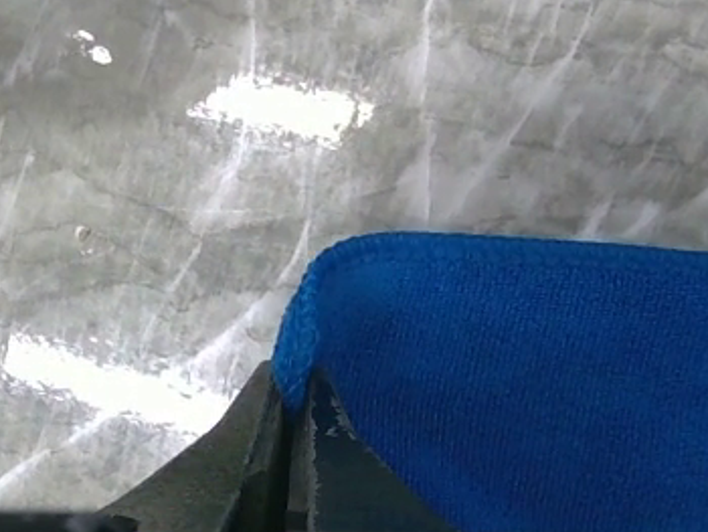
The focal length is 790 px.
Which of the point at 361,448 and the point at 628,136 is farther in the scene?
the point at 628,136

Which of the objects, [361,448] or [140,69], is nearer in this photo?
[361,448]

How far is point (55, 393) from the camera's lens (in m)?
0.160

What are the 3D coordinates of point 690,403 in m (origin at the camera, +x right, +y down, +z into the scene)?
(0.061, 0.025, 0.145)

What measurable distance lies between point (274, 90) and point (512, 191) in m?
0.048

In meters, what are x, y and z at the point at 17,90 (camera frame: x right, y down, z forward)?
(-0.066, -0.034, 0.153)

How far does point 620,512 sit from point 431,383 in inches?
1.70

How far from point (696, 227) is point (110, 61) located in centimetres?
11.4

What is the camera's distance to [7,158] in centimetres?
15.5

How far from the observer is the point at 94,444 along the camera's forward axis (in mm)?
161

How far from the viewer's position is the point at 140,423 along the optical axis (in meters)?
0.160

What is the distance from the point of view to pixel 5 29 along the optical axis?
0.151 metres

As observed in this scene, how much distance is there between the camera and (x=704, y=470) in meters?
0.147

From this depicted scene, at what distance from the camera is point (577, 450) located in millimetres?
148

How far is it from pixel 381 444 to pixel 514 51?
77 millimetres

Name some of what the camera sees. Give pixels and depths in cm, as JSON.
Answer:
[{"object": "blue towel", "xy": [656, 466], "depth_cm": 14.7}]

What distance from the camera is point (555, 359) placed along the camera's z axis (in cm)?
14.6

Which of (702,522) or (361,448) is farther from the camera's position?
(702,522)
